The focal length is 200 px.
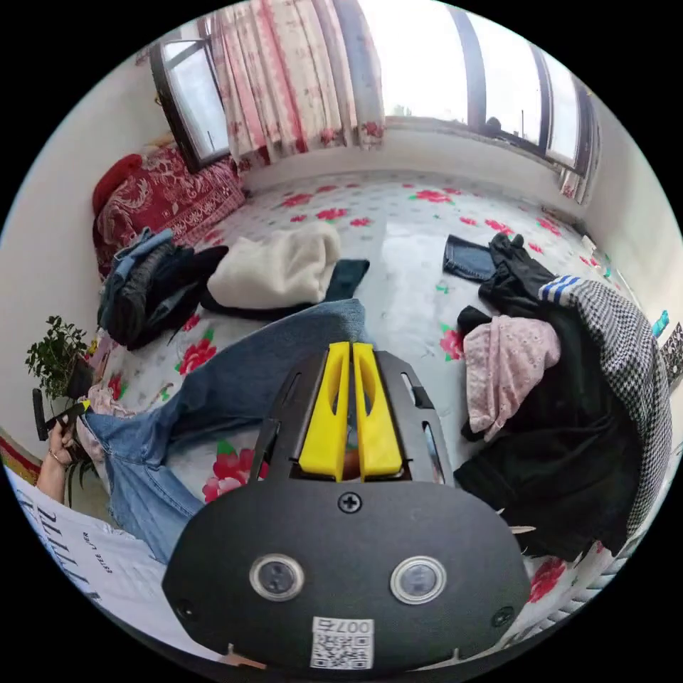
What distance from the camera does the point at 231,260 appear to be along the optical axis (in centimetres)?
39.5

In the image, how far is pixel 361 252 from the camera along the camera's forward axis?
0.53 meters

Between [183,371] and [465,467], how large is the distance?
2.028 feet

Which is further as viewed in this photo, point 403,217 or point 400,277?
point 403,217

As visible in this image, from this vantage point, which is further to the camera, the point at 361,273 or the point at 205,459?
the point at 361,273

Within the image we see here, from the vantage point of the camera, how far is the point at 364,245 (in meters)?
0.55

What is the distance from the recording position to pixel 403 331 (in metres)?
0.38

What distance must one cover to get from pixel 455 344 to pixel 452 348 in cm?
1.3

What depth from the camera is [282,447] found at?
0.210ft

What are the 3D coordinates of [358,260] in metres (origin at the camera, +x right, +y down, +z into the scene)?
(0.040, -0.218, 0.471)

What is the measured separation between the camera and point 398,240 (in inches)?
21.48

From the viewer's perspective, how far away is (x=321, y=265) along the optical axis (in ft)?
1.23

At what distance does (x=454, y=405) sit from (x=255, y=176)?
5.530 feet

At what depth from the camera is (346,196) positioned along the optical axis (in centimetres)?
79.9

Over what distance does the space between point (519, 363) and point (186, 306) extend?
80.1cm

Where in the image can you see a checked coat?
(626, 385)

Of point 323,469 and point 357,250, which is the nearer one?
point 323,469

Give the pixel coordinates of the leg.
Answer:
(233, 390)

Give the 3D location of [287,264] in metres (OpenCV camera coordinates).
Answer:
(-0.113, -0.169, 0.373)
